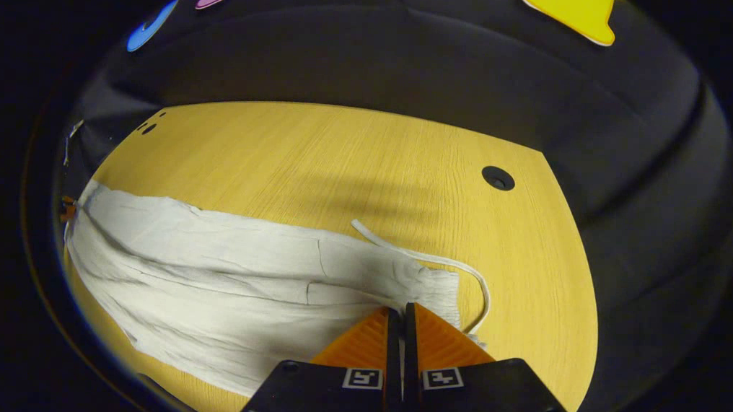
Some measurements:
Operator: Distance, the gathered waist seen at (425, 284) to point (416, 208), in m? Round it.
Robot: Straight line: 0.11 metres.
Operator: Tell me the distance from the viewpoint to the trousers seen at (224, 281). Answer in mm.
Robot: About 168 millimetres from the camera.
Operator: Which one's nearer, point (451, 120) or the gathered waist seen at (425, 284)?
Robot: The gathered waist seen at (425, 284) is nearer.
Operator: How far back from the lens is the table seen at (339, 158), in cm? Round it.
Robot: 34 centimetres.
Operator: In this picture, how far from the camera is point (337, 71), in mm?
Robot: The depth is 380 millimetres.
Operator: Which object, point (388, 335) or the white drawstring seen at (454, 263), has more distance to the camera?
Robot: The white drawstring seen at (454, 263) is farther.
